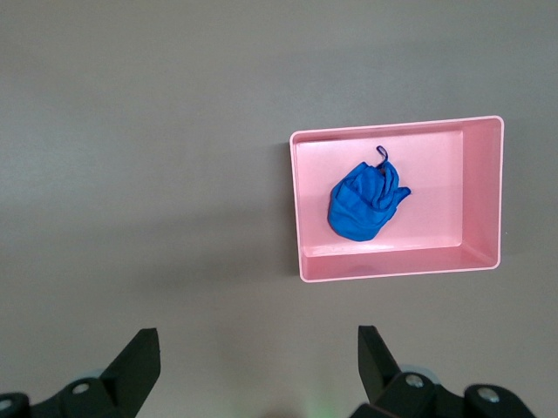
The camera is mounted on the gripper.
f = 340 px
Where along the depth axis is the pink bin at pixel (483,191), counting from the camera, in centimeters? Around 55.8 cm.
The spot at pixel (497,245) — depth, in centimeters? Depth: 53.6 cm.
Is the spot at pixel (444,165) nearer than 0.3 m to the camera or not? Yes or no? no
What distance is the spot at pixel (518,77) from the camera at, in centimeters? 58.3 cm or so.
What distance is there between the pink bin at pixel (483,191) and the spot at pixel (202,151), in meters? They're about 0.490 m apart.
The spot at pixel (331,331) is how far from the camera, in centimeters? 67.0 cm.
